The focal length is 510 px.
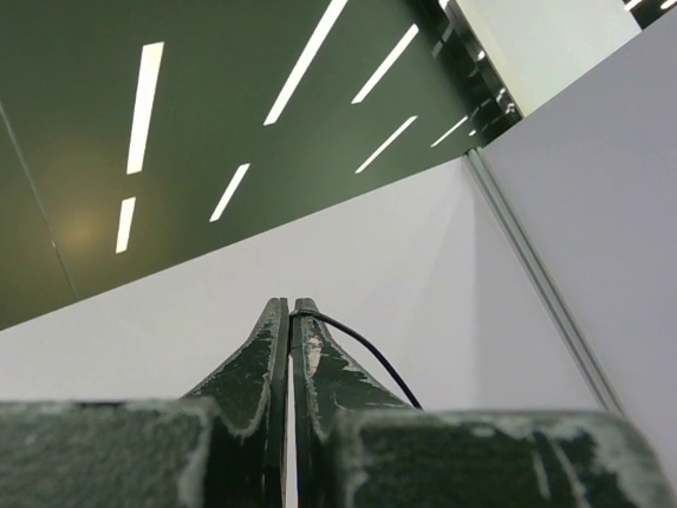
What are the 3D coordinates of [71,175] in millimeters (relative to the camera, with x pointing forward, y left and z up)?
(2462, 1352, 398)

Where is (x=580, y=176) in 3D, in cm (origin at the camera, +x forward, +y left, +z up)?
(95.7, -43.7, 14.1)

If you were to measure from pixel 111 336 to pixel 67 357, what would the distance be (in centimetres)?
6.5

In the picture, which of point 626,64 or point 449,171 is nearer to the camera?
point 626,64

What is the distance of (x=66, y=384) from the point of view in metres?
0.693

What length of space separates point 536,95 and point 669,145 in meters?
0.681

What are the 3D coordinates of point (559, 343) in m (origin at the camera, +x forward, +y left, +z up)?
(1.072, -0.445, -0.180)

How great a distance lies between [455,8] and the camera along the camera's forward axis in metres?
1.440

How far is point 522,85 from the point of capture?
143.1cm

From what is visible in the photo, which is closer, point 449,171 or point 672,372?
point 672,372

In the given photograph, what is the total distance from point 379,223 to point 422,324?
20.4cm

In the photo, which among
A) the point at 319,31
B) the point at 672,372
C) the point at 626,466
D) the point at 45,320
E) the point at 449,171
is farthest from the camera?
the point at 319,31

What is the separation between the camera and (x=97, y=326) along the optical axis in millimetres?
732

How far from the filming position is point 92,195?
2.689 meters

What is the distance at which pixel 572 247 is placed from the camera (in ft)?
3.351

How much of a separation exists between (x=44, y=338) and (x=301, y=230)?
44.7 cm

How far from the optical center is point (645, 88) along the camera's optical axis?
820 millimetres

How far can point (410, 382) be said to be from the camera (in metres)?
0.913

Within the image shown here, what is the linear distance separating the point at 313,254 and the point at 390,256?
15.5 cm

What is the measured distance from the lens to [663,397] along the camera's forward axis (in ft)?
3.210

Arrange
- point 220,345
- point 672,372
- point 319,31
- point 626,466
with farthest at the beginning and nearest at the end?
point 319,31, point 672,372, point 220,345, point 626,466

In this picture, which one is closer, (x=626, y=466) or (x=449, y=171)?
(x=626, y=466)

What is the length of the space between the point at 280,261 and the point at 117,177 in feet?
6.986
